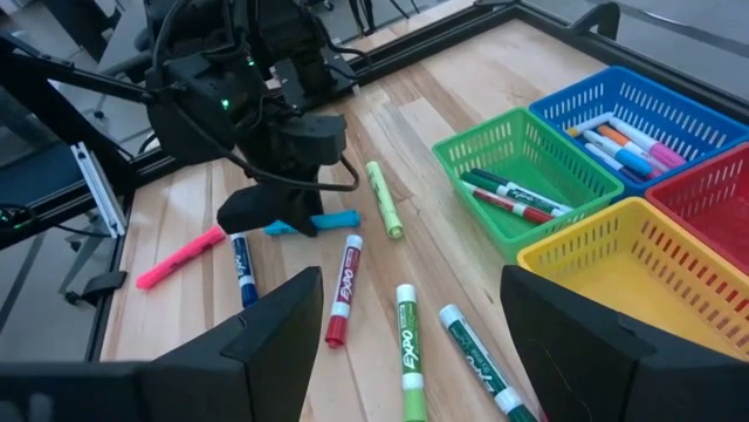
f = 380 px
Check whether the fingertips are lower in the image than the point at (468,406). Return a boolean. false
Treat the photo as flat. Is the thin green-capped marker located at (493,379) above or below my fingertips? below
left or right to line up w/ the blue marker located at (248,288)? left
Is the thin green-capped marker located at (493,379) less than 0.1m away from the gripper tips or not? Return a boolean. false
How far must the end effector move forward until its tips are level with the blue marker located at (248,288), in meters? 0.257m
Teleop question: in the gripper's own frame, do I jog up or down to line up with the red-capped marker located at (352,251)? down
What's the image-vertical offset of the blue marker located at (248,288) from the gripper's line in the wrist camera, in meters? 0.163m down
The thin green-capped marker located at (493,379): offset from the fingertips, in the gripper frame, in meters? 0.077m right; 0.159m down; 0.126m forward
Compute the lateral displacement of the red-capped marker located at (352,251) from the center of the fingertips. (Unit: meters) 0.036m left
